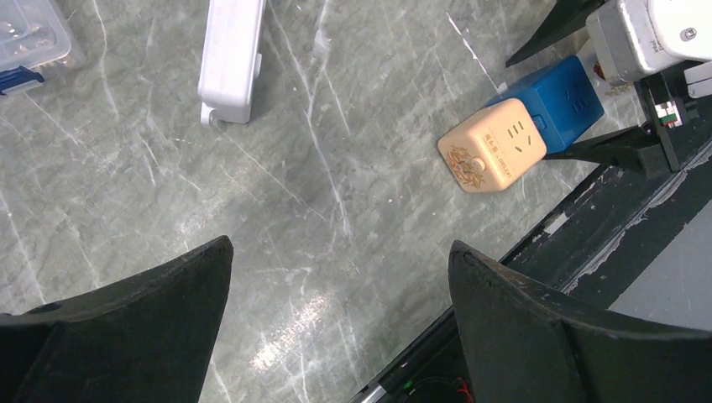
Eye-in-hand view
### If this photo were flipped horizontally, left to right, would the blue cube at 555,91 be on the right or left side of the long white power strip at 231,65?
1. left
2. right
1.

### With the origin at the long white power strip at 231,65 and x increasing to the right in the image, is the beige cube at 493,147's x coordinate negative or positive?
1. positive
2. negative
1.

